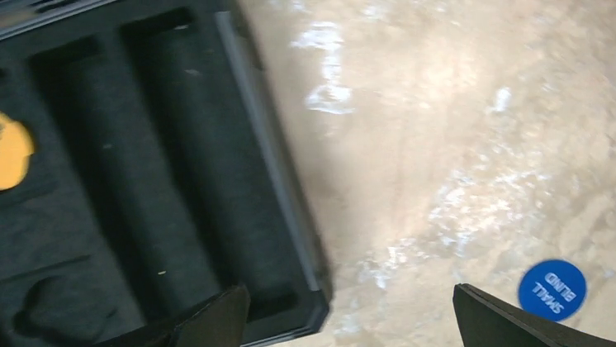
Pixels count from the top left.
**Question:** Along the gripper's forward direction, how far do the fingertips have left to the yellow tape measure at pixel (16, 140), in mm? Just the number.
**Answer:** 100

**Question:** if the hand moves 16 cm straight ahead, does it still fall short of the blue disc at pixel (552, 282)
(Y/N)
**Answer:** N.

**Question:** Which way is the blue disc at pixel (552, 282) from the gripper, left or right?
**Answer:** right

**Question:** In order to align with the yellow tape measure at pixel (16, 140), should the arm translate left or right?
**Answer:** left

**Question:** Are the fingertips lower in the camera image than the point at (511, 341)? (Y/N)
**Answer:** N.

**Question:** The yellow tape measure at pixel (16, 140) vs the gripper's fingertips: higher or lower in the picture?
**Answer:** Higher.

